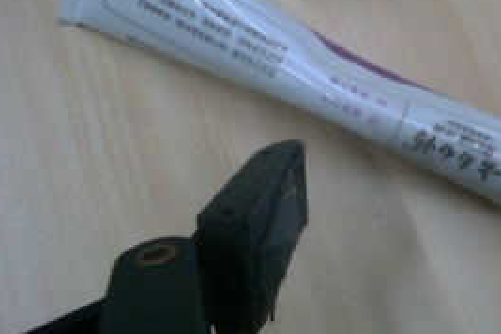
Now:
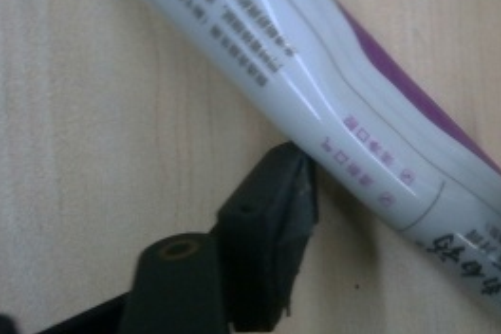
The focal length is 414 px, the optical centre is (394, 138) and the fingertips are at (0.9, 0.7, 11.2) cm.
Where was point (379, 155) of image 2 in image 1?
[359, 94]
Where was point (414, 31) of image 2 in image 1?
[360, 35]
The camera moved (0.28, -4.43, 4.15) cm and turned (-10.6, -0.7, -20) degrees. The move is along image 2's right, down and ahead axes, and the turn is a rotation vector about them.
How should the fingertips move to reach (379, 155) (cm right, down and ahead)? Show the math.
Match in image 1: (359, 94)
Lens distortion: small
Without the rotation = (359, 94) rotated by (10.6, 0.7, 20) degrees = (394, 7)
Parallax in y = 7 − 155 = -148 px
Pixels from centre = 7 − 138 = -131 px
Depth = (focal length × move down − pixels from centre × move ahead) / parallax = (414 × (-4.43) − (-131) × 4.15) / (-148) = (-1834.02 − (-543.65)) / (-148) = -1290.37 / (-148) = 8.7 cm
Right of the camera = (x − centre x) × depth / focal length = (379 − 394) × 8.7 / 414 = -0.3 cm
Down from the camera = (y − centre y) × depth / focal length = (155 − 138) × 8.7 / 414 = 0.4 cm
From the fingertips = (right, down, depth) − fingertips = (-0.3, 0.4, 8.7) − (0.9, 0.7, 11.2) = (-1.2, -0.3, -2.5) cm
Would the fingertips close on that exact spot? maybe
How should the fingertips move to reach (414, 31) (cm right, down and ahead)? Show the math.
Match in image 1: (360, 35)
Lens distortion: small
Without the rotation = (360, 35) rotated by (10.6, 0.7, 20) degrees = (417, -55)
Parallax in y = -55 − 31 = -86 px
Pixels from centre = -55 − 138 = -193 px
Depth = (focal length × move down − pixels from centre × move ahead) / parallax = (414 × (-4.43) − (-193) × 4.15) / (-86) = (-1834.02 − (-800.95)) / (-86) = -1033.07 / (-86) = 12.0 cm
Right of the camera = (x − centre x) × depth / focal length = (414 − 394) × 12.0 / 414 = 0.6 cm
Down from the camera = (y − centre y) × depth / focal length = (31 − 138) × 12.0 / 414 = -3.1 cm
From the fingertips = (right, down, depth) − fingertips = (0.6, -3.1, 12.0) − (0.9, 0.7, 11.2) = (-0.3, -3.8, 0.8) cm
Would the fingertips close on that exact spot? no
